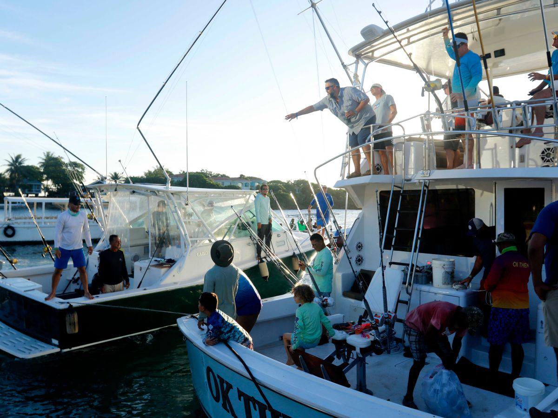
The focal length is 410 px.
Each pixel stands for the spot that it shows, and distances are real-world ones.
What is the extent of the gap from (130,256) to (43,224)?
2012cm

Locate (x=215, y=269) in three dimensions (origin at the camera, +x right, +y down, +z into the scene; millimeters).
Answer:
(-766, 732, 4949)

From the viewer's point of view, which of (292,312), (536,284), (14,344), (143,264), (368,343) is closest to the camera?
(536,284)

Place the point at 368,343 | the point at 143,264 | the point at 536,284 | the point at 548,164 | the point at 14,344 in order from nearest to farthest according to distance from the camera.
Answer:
the point at 536,284 < the point at 368,343 < the point at 548,164 < the point at 14,344 < the point at 143,264

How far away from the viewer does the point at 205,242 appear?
8805 millimetres

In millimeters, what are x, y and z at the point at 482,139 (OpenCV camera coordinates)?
(2632, -905, 5309)

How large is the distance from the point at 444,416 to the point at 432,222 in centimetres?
279

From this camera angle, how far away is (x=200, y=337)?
14.6 ft

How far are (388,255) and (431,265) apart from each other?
91 centimetres

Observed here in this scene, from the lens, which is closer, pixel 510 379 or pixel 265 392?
pixel 265 392

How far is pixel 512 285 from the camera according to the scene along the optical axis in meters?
4.02

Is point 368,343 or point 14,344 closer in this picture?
point 368,343

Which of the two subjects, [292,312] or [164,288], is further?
[164,288]

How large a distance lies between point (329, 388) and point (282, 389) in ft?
1.19

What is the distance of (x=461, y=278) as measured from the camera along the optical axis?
5.34 meters

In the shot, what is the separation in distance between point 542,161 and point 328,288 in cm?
320

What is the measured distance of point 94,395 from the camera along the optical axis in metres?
6.01

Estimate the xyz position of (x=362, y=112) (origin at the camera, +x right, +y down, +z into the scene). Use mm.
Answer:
(1302, -1514, 6438)

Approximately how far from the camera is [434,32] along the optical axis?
6457 mm

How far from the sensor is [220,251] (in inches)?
191

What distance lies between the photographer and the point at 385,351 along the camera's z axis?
194 inches

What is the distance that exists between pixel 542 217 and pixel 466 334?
1905 mm

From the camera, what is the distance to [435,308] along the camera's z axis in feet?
12.4
